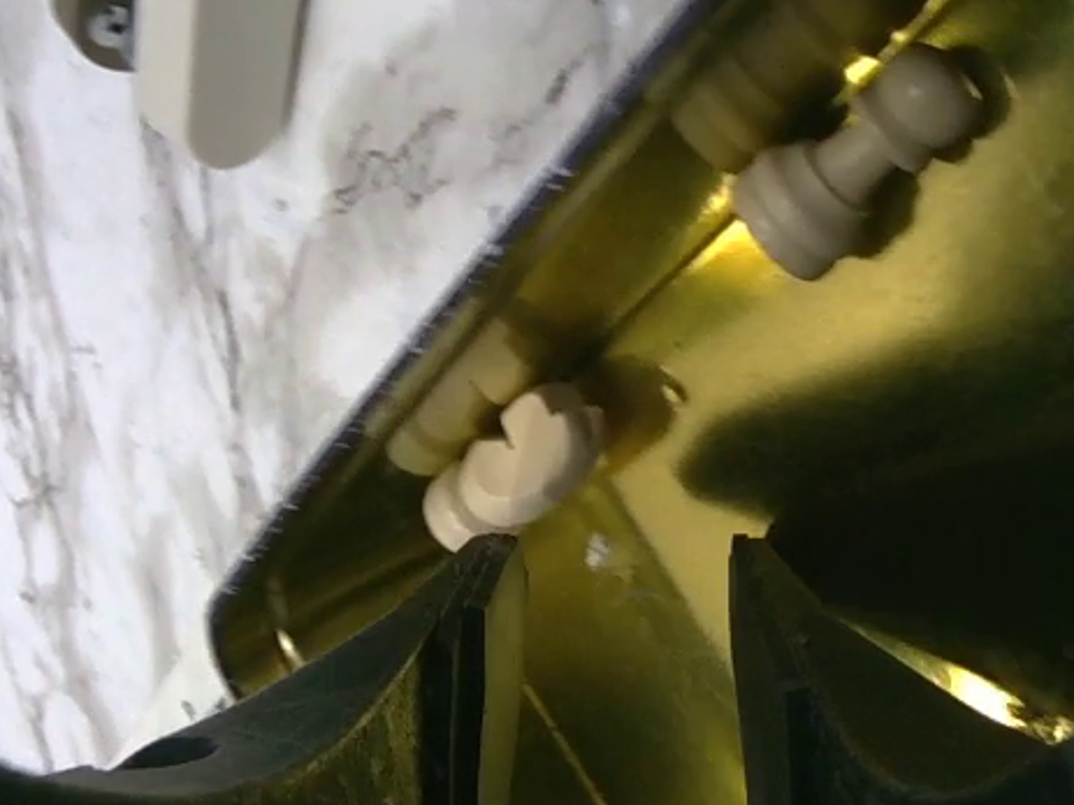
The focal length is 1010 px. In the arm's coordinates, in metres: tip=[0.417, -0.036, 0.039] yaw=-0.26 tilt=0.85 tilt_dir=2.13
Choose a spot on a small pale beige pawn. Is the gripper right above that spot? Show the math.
Small pale beige pawn: at (808, 184)
Going straight down, the gripper lands at: (692, 524)
Gap right in the picture ~ 0.029 m
Gap up in the picture ~ 0.056 m
Picture right, in the arm's axes = (cos(yaw), sin(yaw)) = (cos(-0.26), sin(-0.26)) = (0.966, -0.257)
Picture up, in the arm's axes = (-sin(yaw), cos(yaw)) = (0.257, 0.966)
Move = gap right * picture right + gap up * picture up = 0.029 * (0.966, -0.257) + 0.056 * (0.257, 0.966) = (0.042, 0.047) m
Goal = tip + move = (0.417, -0.036) + (0.042, 0.047) = (0.459, 0.011) m
Length of the move = sqrt(0.042**2 + 0.047**2) = 0.063 m
Lined up (within 0.02 m)? 0.063 >= 0.02, so no
